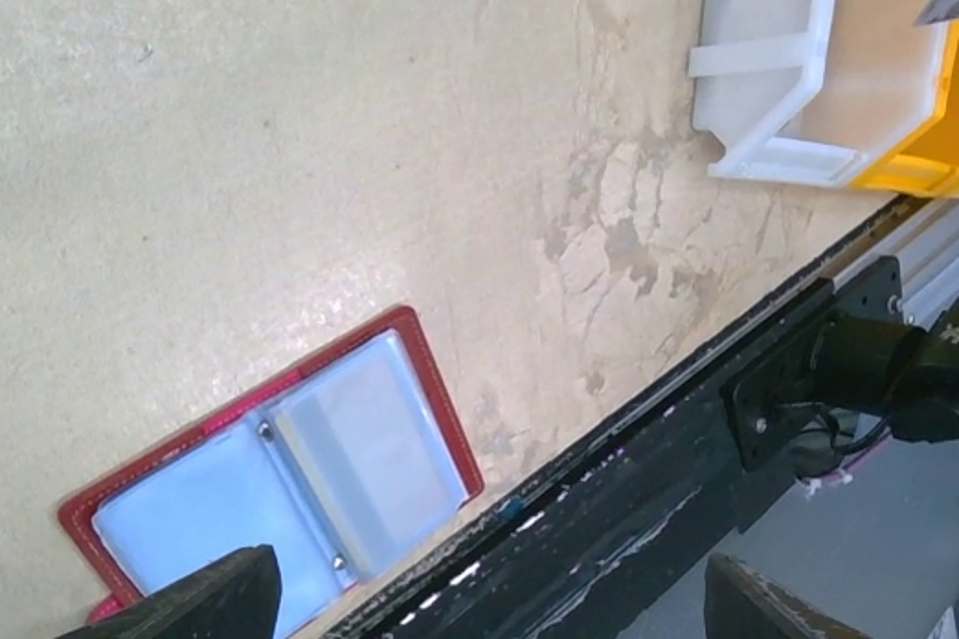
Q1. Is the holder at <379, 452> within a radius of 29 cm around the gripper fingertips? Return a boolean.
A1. true

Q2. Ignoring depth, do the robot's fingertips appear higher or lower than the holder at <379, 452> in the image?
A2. lower

